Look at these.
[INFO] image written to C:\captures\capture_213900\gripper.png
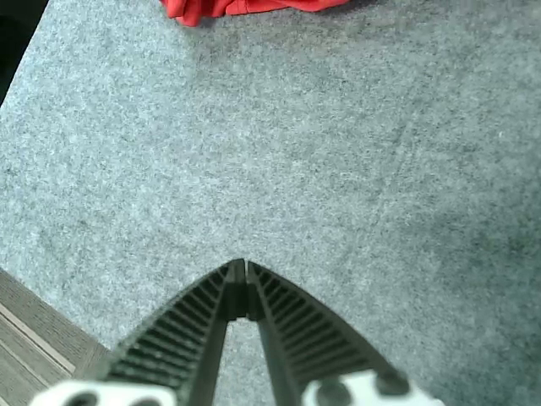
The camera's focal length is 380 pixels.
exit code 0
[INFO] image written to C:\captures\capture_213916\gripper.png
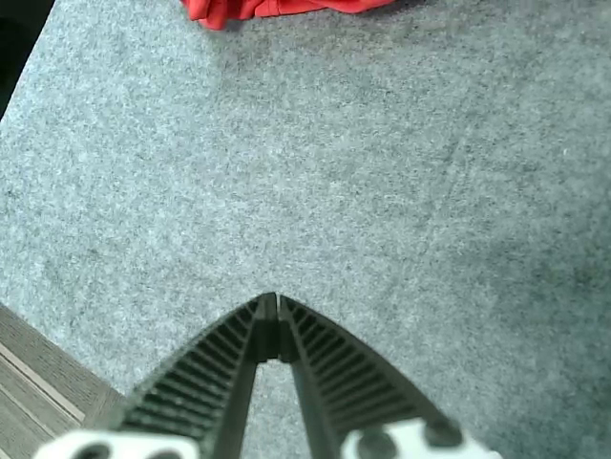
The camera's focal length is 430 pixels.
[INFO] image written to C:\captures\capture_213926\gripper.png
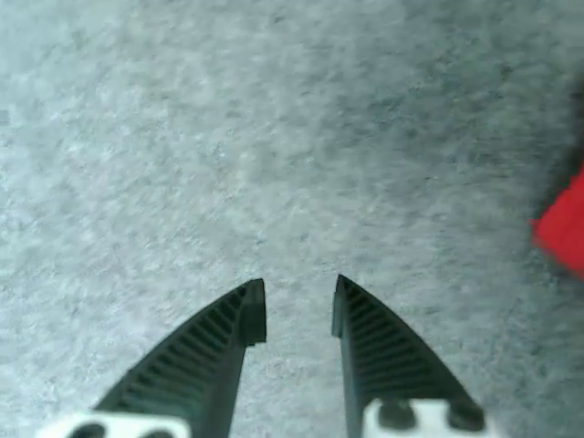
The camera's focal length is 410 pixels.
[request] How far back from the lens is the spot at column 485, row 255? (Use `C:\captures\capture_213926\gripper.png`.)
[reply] ~20.6 cm
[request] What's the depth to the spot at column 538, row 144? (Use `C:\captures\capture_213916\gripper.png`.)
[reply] ~24.4 cm
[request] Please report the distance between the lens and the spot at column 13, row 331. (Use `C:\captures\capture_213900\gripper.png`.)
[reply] ~116.5 cm
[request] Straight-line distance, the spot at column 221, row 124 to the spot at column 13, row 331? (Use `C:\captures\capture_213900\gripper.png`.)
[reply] ~122.3 cm
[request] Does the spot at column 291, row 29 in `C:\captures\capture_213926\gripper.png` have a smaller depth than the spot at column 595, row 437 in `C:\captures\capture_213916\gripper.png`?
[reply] yes
